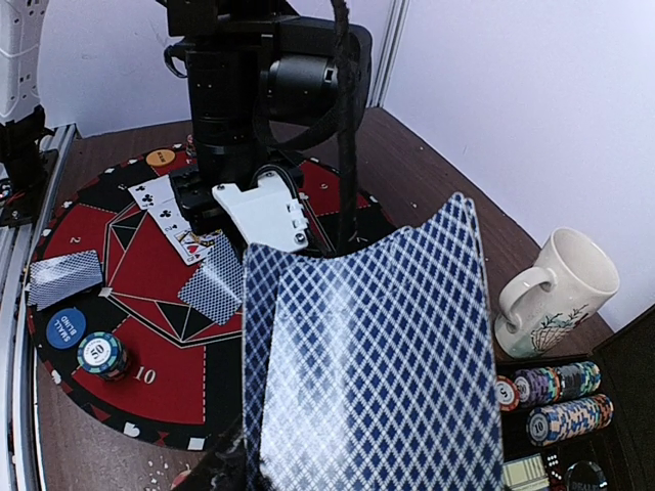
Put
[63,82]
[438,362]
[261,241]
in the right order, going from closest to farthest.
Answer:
[438,362] → [261,241] → [63,82]

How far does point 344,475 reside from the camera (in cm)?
6.4

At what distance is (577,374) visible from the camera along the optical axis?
286 mm

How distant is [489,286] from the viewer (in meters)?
0.42

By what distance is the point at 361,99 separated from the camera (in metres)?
0.20

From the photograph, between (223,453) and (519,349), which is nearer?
(223,453)

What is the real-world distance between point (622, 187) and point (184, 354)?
0.59 meters

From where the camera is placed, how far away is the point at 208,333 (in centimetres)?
31.0

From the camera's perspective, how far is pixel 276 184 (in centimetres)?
25.2

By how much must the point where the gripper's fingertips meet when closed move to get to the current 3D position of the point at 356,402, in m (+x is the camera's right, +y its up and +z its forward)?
(0.004, 0.019, -0.020)

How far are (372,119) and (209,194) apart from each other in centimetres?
58.1

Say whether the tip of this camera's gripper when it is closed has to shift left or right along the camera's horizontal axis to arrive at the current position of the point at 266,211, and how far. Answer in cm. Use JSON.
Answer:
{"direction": "left", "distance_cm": 4.7}

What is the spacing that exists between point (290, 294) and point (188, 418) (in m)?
0.23

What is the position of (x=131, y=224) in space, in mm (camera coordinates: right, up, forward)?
(-254, 23, 391)

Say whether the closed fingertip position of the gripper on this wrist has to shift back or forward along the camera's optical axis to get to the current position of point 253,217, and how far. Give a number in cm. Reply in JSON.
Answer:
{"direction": "forward", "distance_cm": 14.2}

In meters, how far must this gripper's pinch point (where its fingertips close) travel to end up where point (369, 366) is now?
0.03

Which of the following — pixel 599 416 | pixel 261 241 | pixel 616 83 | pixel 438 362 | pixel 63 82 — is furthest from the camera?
pixel 63 82

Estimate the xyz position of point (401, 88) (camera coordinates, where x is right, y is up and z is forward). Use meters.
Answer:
(0.165, 0.366, 0.760)

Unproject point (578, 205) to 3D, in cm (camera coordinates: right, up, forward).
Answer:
(38.3, 5.8, 44.3)

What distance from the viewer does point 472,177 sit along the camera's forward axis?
63.4 cm

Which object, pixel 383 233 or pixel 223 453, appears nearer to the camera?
pixel 223 453

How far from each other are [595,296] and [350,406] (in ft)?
0.95

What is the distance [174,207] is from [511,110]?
21.95 inches

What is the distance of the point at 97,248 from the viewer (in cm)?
35.3

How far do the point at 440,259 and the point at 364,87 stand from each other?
15.8 cm

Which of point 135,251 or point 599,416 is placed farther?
point 135,251

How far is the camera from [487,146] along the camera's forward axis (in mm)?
584
